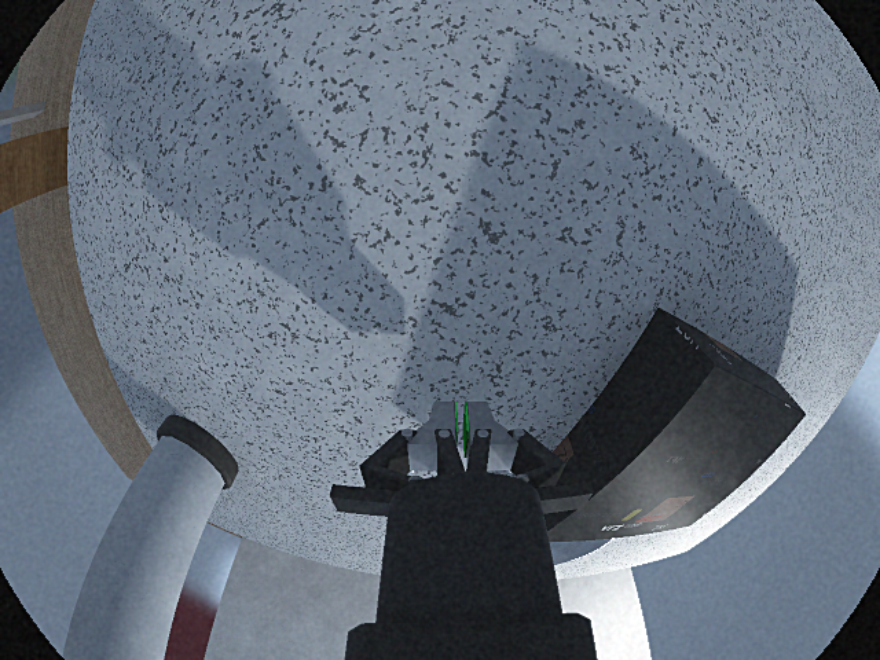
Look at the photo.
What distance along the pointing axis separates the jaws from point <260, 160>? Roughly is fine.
2 cm
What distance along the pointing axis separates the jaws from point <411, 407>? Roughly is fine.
2 cm
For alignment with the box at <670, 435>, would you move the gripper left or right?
right
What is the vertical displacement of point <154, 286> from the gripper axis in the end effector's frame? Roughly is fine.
6 cm up
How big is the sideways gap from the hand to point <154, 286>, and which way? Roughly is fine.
19 cm left
